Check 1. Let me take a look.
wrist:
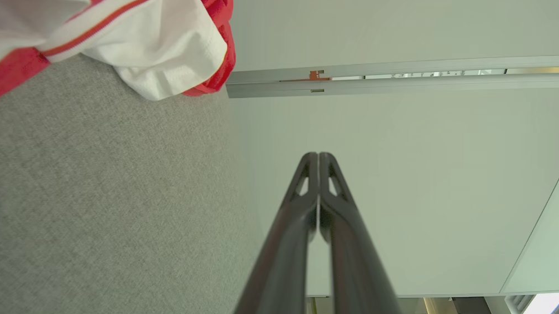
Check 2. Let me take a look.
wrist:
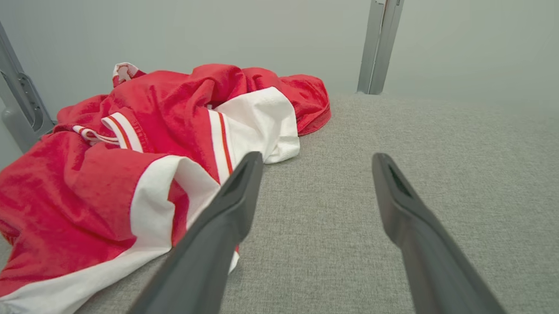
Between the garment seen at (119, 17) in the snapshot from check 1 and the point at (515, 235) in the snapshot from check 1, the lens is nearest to the garment seen at (119, 17) in the snapshot from check 1.
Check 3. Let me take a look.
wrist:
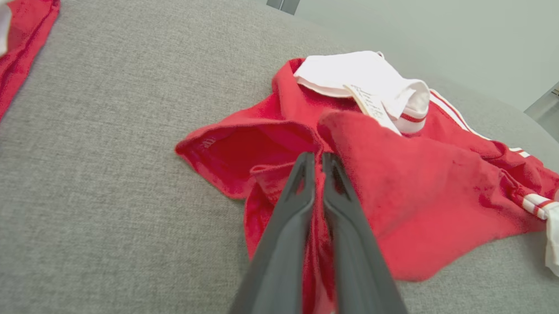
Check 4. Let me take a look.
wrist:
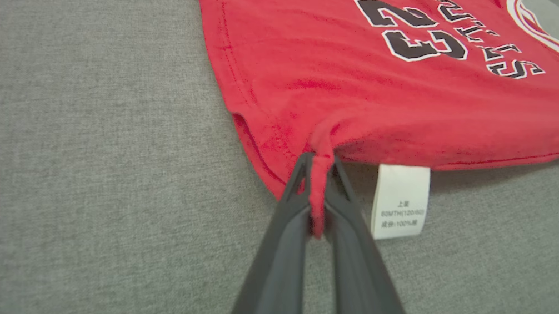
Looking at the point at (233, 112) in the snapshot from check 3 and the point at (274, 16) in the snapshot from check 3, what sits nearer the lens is the point at (233, 112) in the snapshot from check 3.
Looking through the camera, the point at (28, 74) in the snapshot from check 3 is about 16.1cm away.
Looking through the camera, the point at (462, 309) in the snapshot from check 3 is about 16.5cm away.
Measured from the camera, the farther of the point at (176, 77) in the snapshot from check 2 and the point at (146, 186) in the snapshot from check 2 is the point at (176, 77) in the snapshot from check 2.
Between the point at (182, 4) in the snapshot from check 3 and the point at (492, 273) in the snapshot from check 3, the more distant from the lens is the point at (182, 4) in the snapshot from check 3.
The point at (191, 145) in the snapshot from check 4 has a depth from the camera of 14.9cm.
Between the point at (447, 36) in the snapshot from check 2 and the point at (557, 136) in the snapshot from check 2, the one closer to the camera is the point at (557, 136) in the snapshot from check 2.
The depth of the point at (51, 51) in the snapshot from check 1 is 13.8cm.
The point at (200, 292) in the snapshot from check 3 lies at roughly 12.8cm from the camera.
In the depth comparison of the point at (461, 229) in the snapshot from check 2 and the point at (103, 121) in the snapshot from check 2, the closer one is the point at (461, 229) in the snapshot from check 2.
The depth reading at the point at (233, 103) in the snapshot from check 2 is 27.7cm.
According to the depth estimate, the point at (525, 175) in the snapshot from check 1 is 73.0cm from the camera.
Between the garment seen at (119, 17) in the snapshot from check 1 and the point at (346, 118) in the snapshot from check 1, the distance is 63.8cm.
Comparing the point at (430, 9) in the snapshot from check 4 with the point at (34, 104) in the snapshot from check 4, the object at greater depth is the point at (430, 9) in the snapshot from check 4.
